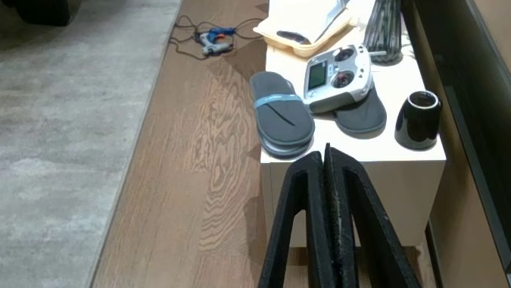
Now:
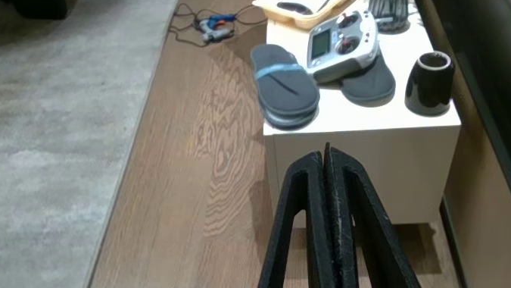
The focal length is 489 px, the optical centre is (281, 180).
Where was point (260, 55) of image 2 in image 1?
[259, 83]
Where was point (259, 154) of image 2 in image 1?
[254, 171]
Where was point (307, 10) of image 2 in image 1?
[305, 40]
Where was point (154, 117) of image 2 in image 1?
[153, 129]
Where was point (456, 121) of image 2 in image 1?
[441, 156]
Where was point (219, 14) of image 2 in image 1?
[218, 27]
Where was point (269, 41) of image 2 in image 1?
[268, 68]
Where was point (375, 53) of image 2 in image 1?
[369, 87]
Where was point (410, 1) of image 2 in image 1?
[404, 33]
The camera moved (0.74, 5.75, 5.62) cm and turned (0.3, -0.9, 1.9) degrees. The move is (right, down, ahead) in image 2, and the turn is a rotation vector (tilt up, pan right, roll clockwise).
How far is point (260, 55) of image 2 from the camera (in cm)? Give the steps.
In image 1: (259, 83)
Lens distortion: small
Without the rotation = (259, 83) rotated by (-0.3, 0.9, -1.9) degrees = (264, 86)
Shift in y = 86 - 55 = 31 px
Pixels from centre = 86 - 180 = -94 px
Depth = (focal length * move down - pixels from centre * move ahead) / shift = (489 * 5.75 - (-94) * 5.62) / 31 = (2811.75 - (-528.28)) / 31 = 3340.03 / 31 = 107.7 cm
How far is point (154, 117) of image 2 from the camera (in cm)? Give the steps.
In image 1: (153, 129)
Lens distortion: small
Without the rotation = (153, 129) rotated by (-0.3, 0.9, -1.9) degrees = (160, 136)
Shift in y = 136 - 117 = 19 px
Pixels from centre = 136 - 180 = -44 px
Depth = (focal length * move down - pixels from centre * move ahead) / shift = (489 * 5.75 - (-44) * 5.62) / 19 = (2811.75 - (-247.28)) / 19 = 3059.03 / 19 = 161.0 cm
